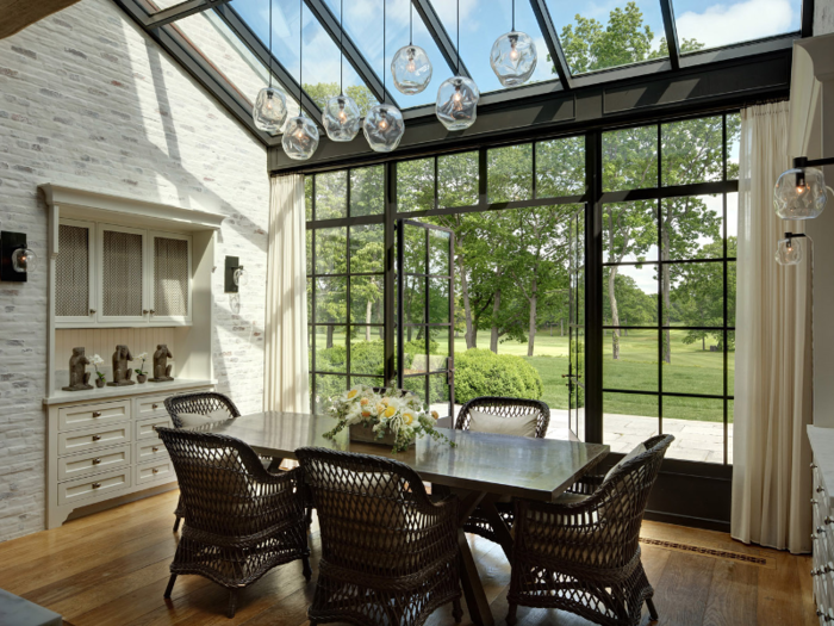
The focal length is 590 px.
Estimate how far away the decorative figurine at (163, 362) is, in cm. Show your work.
Edges: (162, 344), (162, 381)
Physical span ~ 31.1 cm
Apparent span = 381 - 344 = 37 px
Distance from the camera = focal length * physical span / apparent span = 590 * 31.1 / 37 = 495.9 cm
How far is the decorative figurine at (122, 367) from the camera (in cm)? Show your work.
Edges: (121, 344), (121, 385)
Physical span ~ 31.8 cm
Apparent span = 385 - 344 = 41 px
Distance from the camera = focal length * physical span / apparent span = 590 * 31.8 / 41 = 457.6 cm
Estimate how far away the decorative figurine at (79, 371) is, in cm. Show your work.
Edges: (77, 347), (77, 390)
Physical span ~ 31.5 cm
Apparent span = 390 - 347 = 43 px
Distance from the camera = focal length * physical span / apparent span = 590 * 31.5 / 43 = 432.2 cm
